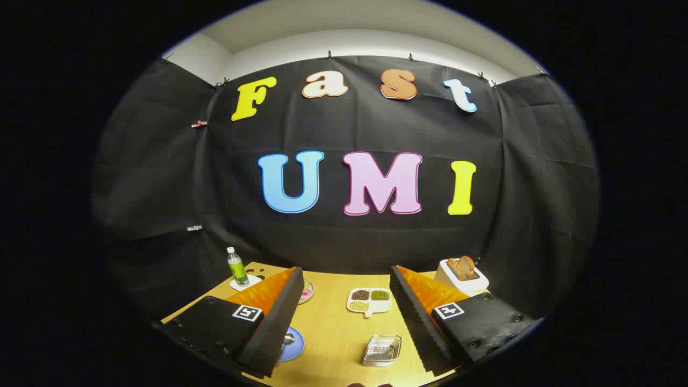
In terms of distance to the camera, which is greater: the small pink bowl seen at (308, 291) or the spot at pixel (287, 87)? The more distant is the spot at pixel (287, 87).
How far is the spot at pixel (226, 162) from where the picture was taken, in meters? It's 0.786m away.
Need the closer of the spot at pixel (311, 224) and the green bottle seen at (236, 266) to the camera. The nearer one is the green bottle seen at (236, 266).
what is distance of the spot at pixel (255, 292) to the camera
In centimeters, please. Around 9.2cm.
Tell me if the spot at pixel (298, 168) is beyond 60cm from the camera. Yes
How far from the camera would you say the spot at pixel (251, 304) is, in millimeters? Roughly 77mm from the viewpoint.
